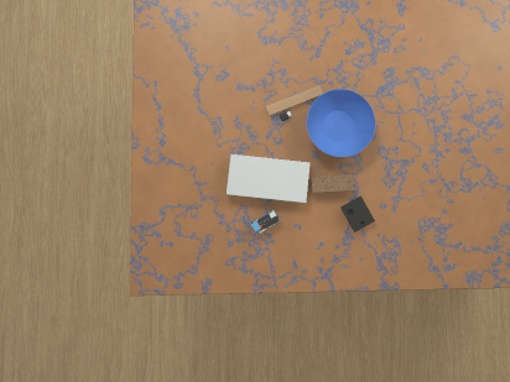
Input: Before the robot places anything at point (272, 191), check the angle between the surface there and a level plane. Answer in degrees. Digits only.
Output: 0
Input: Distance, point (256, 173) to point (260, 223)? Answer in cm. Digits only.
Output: 11
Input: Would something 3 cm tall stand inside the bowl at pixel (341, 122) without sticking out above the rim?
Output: Yes.
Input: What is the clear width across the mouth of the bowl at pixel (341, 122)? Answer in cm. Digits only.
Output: 16
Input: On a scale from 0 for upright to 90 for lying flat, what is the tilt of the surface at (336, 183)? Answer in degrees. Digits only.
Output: 90
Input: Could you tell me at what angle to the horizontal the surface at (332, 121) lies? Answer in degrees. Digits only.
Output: 1
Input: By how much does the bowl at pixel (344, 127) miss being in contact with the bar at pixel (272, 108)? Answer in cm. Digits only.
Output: 2
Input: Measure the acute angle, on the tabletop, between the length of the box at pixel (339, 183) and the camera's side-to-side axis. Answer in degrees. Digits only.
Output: 3
